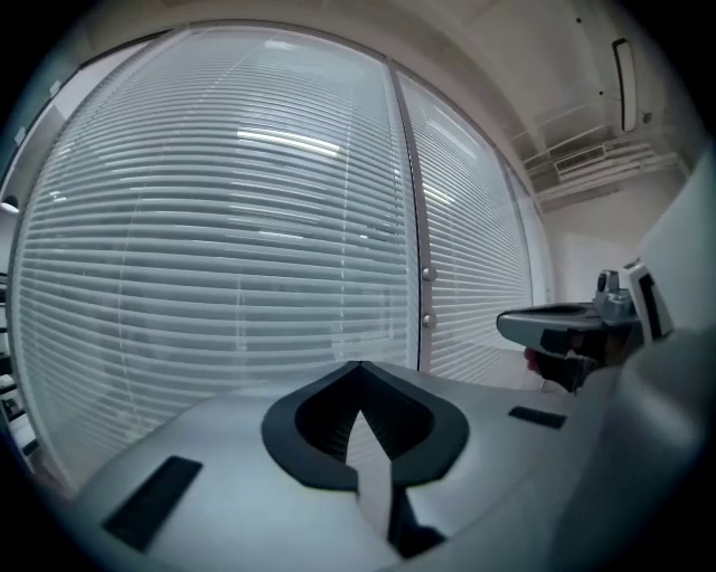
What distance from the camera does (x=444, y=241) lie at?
39.4cm

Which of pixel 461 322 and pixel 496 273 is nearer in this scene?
pixel 461 322

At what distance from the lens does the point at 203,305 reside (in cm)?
14.4

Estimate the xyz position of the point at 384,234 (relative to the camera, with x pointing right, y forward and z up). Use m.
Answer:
(0.043, 0.291, 0.090)

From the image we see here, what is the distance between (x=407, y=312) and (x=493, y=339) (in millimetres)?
437

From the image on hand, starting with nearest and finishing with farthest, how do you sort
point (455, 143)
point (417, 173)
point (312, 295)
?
point (312, 295) → point (417, 173) → point (455, 143)

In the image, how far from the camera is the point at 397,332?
0.942ft

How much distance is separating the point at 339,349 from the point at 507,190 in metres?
1.203

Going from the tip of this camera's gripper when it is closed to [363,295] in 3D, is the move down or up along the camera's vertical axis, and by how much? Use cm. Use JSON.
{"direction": "up", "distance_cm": 3.6}

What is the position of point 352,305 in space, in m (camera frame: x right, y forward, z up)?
(-0.011, 0.248, -0.031)

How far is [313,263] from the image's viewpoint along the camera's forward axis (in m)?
0.218

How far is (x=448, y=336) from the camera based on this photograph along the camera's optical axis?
0.372 metres

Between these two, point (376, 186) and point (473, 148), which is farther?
point (473, 148)

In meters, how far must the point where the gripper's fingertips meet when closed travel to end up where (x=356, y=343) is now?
0.140

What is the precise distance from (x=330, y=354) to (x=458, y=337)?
0.340 metres

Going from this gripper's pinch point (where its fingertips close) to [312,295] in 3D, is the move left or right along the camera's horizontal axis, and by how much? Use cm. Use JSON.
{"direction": "left", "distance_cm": 7.0}

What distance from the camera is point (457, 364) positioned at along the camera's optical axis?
14.88 inches

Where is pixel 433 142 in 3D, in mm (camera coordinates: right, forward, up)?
(242, 434, 471)

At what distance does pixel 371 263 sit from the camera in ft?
0.893

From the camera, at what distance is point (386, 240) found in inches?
11.50

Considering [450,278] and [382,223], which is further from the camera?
[450,278]

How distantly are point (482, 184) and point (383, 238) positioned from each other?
0.656 m

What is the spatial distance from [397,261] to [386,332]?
0.416 ft

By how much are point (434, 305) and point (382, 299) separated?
6.01 inches

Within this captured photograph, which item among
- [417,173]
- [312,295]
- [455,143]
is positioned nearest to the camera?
[312,295]

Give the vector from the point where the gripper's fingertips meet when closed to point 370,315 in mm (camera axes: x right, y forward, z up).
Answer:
(9, 153, 4)

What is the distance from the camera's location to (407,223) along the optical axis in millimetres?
323
